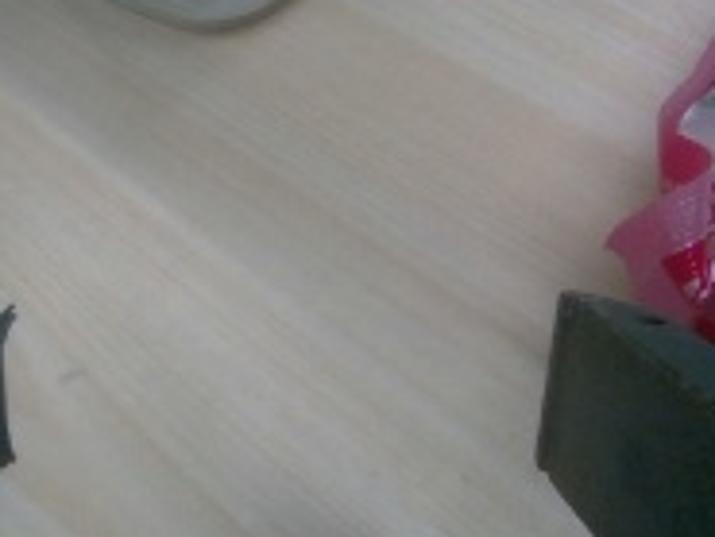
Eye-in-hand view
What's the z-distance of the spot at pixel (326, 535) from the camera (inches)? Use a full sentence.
The camera is separated from the spot at pixel (326, 535) by 5.7 in.
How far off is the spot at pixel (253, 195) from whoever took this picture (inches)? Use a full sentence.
In this image, the depth of the spot at pixel (253, 195) is roughly 7.3 in.
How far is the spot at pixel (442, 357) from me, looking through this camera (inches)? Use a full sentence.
The camera is separated from the spot at pixel (442, 357) by 6.6 in.
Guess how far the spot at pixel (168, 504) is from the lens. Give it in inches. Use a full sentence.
The distance from the camera to the spot at pixel (168, 504) comes out to 5.8 in.
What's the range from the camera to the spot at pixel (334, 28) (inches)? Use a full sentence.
The picture puts the spot at pixel (334, 28) at a depth of 8.6 in.
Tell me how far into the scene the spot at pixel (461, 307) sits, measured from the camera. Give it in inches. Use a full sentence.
The camera is separated from the spot at pixel (461, 307) by 6.9 in.
